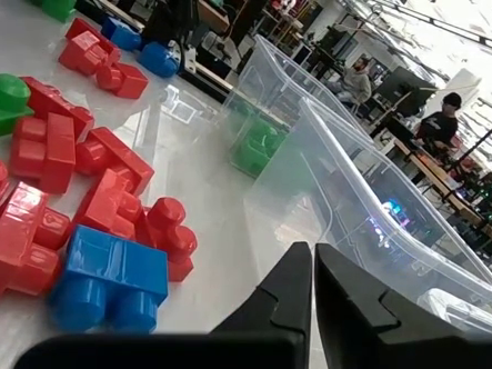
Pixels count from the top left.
The blue block at pixel x=109, y=292 stays put; if you carried the red studded block at pixel x=14, y=265 there, would you move it right or left across the image? -> Right
The gripper should steer clear of the red studded block at pixel x=14, y=265. Does that mean moving down or up in the image? -> Up
